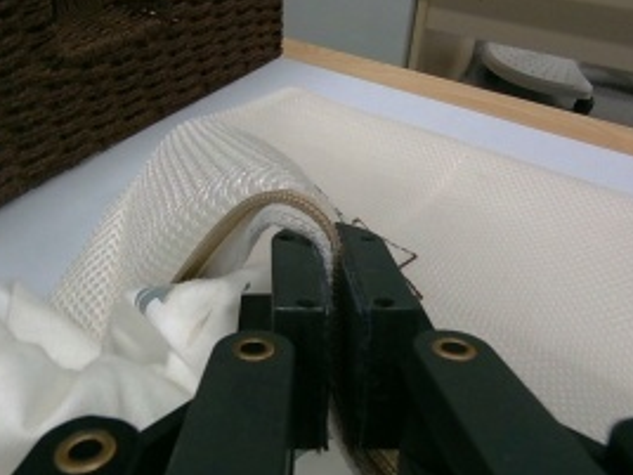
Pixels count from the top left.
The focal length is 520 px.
The 3D distance between pixel 376,282 and pixel 164,395 comes to 0.048 meters.
From the lens, pixel 490,72 is about 1.774 meters away.
Between pixel 20,168 and pixel 140,20, the distance is 0.123 meters.
